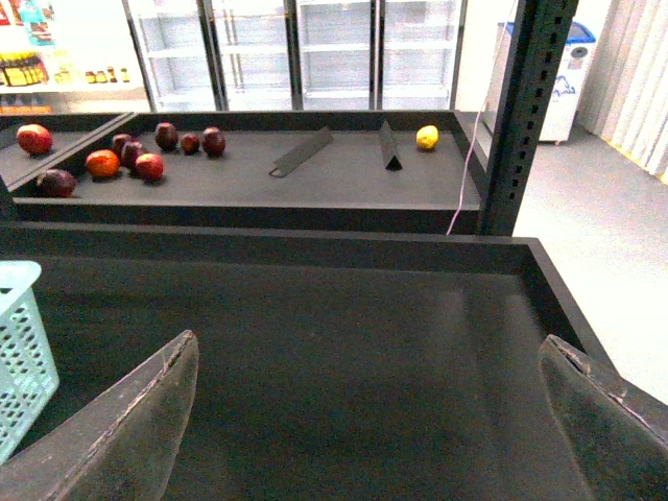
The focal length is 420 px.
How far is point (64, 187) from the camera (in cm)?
107.0
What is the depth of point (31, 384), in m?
0.516
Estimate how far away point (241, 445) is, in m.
0.511
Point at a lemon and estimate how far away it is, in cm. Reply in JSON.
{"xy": [427, 137], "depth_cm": 129.6}
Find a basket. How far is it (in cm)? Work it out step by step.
Pixel: (21, 350)
Opposite edges: (29, 261), (29, 427)
Apparent size = 427 − 261 = 166 px
Physical size ≈ 21.0 cm
Distance = focal length × physical size ÷ apparent size = 420 × 21.0 ÷ 166 = 53.1 cm
